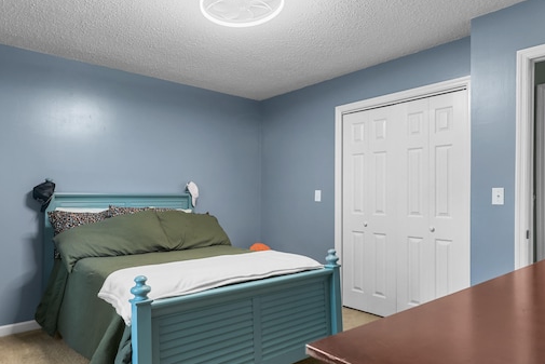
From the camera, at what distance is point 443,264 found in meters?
3.06

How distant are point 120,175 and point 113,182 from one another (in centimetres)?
9

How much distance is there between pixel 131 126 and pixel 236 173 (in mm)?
1365

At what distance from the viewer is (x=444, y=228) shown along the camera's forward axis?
3070 millimetres

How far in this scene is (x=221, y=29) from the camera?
8.93ft

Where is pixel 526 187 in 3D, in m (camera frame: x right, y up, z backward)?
(1.60, -0.04, -2.39)

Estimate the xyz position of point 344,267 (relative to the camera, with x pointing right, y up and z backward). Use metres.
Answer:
(0.74, -0.88, -3.76)

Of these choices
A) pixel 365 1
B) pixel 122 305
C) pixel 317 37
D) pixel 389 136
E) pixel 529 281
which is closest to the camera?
pixel 529 281

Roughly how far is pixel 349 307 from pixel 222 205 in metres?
1.79

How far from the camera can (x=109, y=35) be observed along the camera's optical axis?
109 inches

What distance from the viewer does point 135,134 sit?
362 cm

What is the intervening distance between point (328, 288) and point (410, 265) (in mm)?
1173

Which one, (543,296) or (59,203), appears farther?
(59,203)

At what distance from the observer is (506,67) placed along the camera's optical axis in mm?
2493

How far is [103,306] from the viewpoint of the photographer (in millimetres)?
1983

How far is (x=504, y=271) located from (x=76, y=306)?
284 centimetres

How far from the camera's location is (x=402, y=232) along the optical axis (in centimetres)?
334

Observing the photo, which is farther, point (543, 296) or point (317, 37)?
point (317, 37)

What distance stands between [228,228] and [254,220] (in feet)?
1.34

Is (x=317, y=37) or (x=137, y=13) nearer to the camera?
(x=137, y=13)

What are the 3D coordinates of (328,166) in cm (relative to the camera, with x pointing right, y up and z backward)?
(59, 16, -390)

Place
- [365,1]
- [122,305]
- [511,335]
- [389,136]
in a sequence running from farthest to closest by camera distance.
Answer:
1. [389,136]
2. [365,1]
3. [122,305]
4. [511,335]

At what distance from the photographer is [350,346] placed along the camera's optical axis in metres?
0.60
